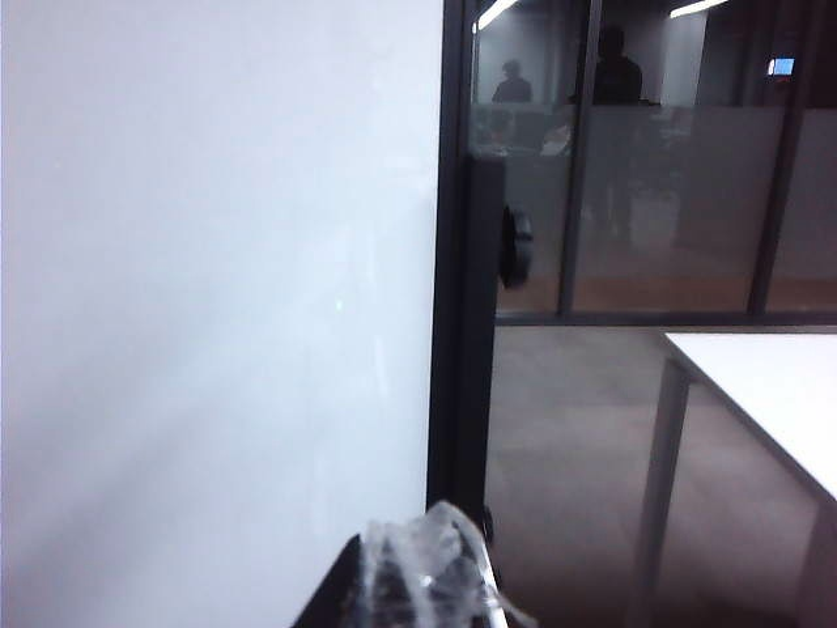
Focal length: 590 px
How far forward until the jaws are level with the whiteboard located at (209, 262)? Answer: Estimated 24 cm.
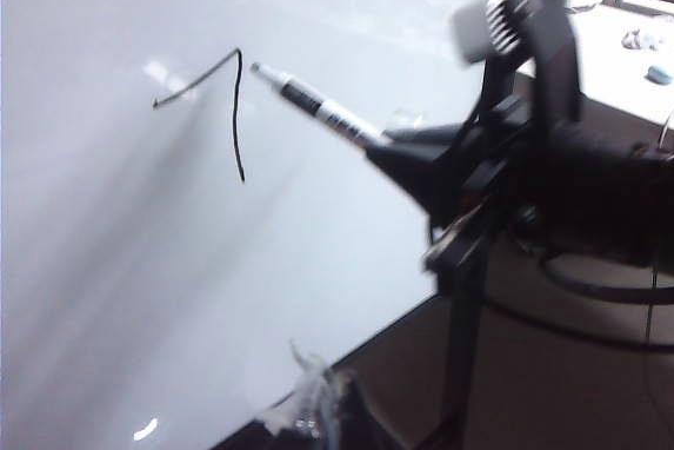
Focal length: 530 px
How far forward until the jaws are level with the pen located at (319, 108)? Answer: Estimated 24 cm.
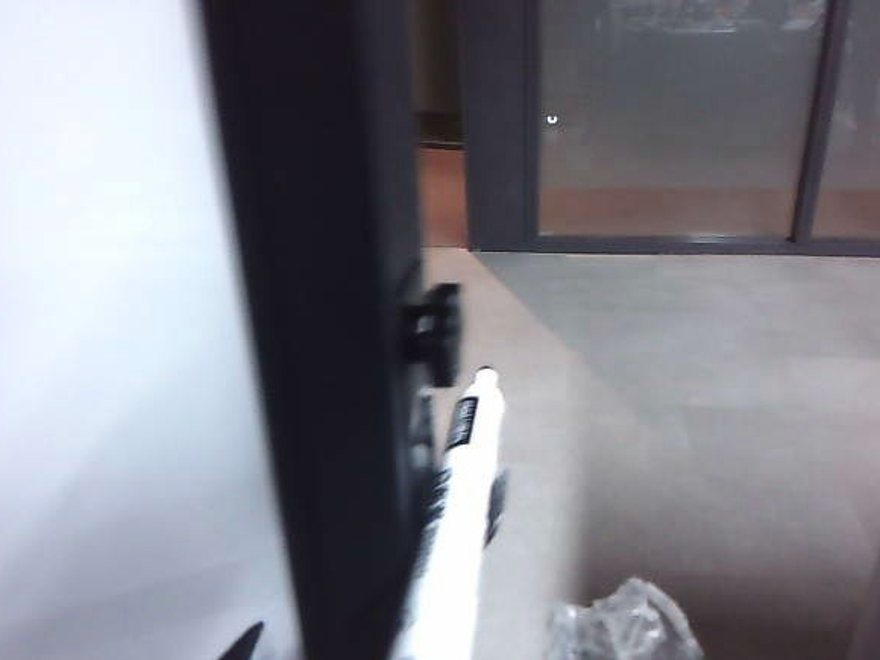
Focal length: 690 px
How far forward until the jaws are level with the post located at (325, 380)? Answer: Estimated 6 cm.
